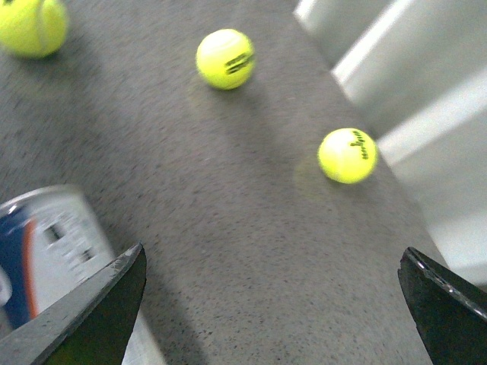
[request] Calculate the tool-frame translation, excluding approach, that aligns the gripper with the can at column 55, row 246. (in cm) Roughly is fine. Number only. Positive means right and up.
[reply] -13, -7
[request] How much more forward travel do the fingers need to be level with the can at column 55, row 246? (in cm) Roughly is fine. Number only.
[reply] 8
